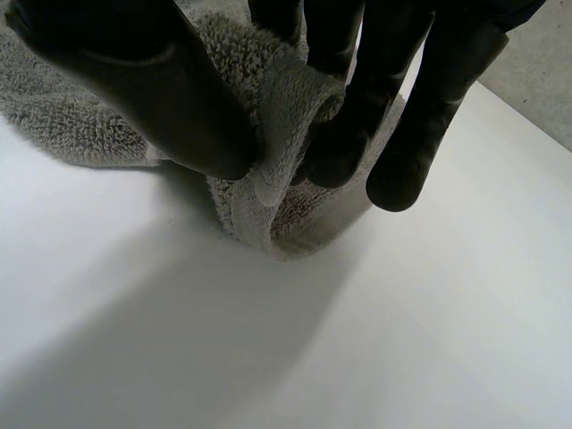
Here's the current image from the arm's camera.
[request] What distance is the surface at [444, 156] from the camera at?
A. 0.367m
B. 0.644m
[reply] A
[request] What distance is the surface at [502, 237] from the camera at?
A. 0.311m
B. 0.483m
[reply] A
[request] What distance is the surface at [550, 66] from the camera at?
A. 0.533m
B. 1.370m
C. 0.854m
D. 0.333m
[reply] A
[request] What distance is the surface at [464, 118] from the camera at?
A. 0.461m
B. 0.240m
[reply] A
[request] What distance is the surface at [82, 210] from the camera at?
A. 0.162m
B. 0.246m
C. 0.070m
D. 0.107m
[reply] A
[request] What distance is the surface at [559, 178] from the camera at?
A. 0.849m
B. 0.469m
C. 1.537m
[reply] B
